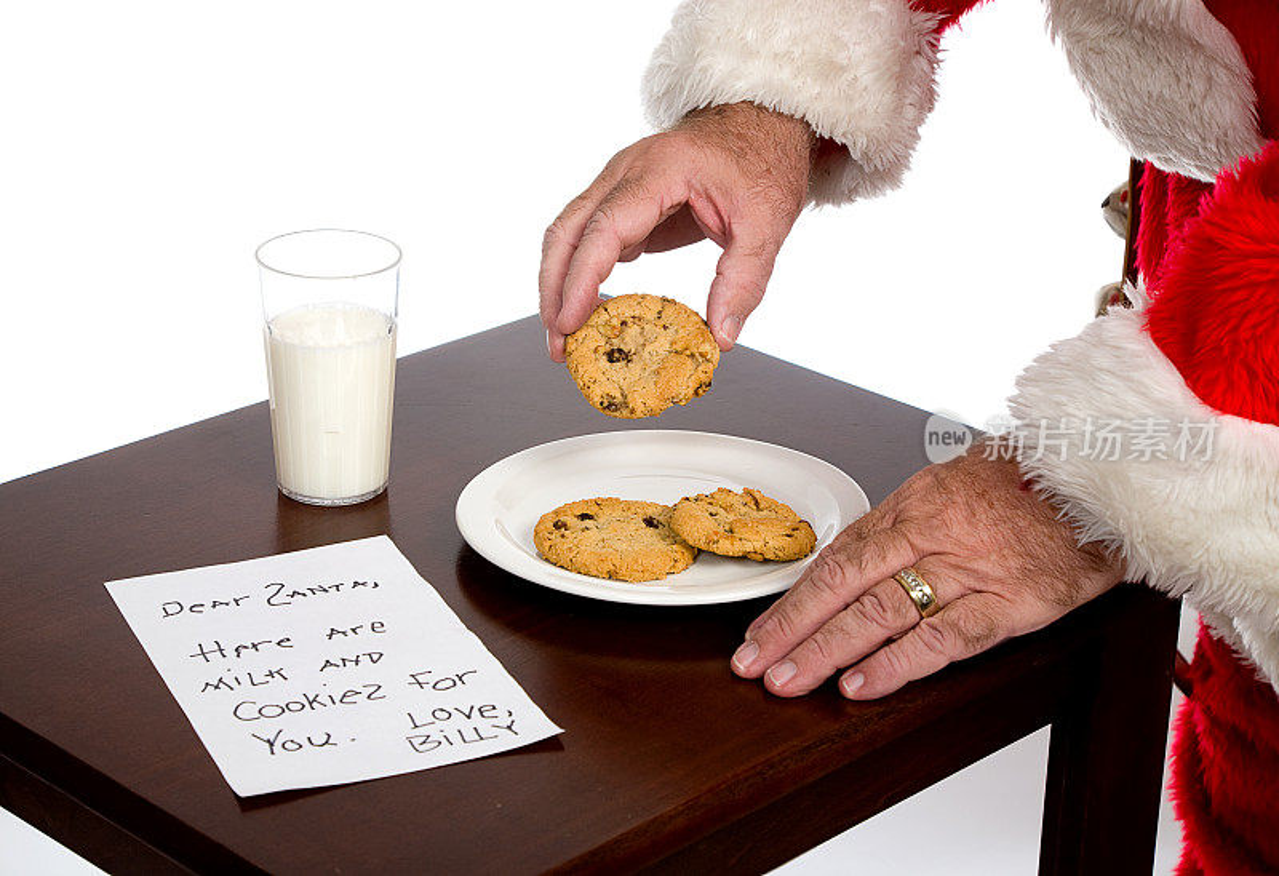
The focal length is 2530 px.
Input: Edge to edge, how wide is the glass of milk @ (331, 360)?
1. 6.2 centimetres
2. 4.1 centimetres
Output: 1.
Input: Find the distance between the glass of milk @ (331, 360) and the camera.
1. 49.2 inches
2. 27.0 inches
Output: 1.
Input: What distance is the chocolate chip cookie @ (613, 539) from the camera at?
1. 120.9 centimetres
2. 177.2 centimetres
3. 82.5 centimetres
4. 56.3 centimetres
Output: 1.
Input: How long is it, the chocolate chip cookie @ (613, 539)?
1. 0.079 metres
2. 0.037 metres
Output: 1.
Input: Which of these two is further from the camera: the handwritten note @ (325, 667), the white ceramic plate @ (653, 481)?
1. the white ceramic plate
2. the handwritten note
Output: 1.
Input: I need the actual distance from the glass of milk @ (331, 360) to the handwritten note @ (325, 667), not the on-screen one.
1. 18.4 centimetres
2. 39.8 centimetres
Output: 1.
